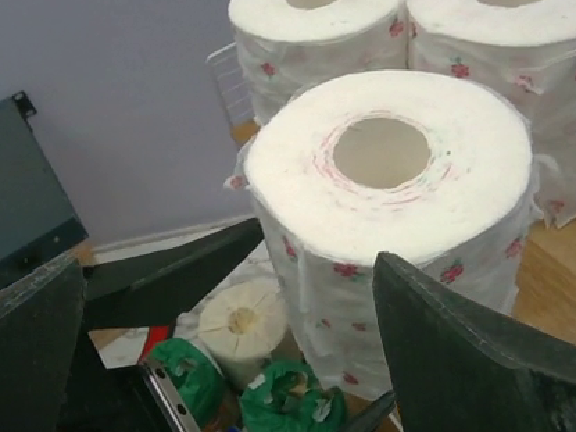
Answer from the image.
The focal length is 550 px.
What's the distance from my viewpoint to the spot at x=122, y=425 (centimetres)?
22.1 cm
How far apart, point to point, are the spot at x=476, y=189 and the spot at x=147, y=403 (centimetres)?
17.1 cm
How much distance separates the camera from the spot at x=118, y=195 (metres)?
0.904 m
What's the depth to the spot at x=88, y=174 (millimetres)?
866 mm
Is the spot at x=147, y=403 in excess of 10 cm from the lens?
Yes
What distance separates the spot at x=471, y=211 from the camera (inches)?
7.6 in
